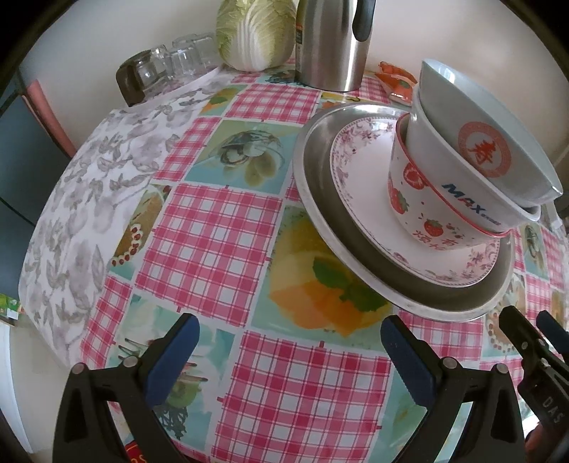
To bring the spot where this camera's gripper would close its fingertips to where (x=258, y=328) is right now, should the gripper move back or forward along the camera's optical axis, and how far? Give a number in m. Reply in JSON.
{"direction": "forward", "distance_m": 0.032}

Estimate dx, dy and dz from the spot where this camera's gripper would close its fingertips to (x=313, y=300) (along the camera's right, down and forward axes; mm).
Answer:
(20, 5, 41)

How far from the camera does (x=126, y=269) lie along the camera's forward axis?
0.593 feet

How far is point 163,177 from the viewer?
0.731ft

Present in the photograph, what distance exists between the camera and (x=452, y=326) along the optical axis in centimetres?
15.9

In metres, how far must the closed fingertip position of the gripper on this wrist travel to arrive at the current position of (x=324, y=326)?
0.050

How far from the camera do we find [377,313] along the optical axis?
16.5cm

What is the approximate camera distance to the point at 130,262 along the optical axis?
0.603 feet

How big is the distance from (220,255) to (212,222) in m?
0.036

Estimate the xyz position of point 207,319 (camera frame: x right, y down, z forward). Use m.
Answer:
(-0.066, 0.056, 0.165)

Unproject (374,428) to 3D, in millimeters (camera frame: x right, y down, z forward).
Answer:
(70, 144, 123)

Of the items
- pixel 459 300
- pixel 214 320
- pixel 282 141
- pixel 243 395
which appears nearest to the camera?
pixel 459 300

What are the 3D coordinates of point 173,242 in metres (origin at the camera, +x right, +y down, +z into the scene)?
(-0.112, -0.008, 0.192)

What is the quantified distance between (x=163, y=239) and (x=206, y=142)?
137 millimetres

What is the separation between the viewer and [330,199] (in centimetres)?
13.9

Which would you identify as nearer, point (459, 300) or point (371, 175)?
point (459, 300)

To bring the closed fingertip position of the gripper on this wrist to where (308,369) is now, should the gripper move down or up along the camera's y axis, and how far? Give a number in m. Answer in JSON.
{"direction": "down", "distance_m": 0.055}

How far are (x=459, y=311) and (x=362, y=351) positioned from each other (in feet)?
0.268

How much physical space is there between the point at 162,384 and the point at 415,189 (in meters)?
0.157

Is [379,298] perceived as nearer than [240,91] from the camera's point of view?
Yes

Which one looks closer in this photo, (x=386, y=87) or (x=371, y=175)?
(x=371, y=175)

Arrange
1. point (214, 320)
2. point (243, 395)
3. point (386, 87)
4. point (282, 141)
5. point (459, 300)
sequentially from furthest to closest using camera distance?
point (386, 87) → point (282, 141) → point (214, 320) → point (243, 395) → point (459, 300)

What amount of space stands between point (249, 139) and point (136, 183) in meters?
0.157

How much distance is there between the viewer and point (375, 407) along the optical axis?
13.2cm

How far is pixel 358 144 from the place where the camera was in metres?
0.181

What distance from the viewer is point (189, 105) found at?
11.17 inches

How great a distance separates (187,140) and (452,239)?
1.013 ft
